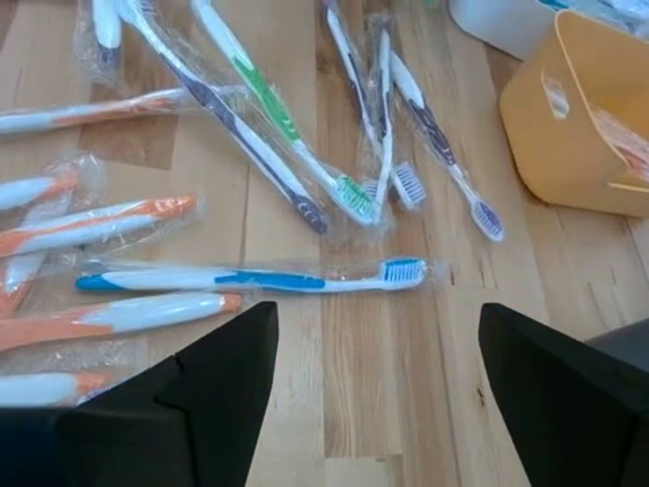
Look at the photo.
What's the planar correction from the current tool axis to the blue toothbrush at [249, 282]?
It's 0.056 m to the left and 0.042 m down in the gripper's frame.
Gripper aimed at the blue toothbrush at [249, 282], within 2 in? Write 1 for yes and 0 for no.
0
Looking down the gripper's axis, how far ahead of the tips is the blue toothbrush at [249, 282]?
Close to 0.109 m.
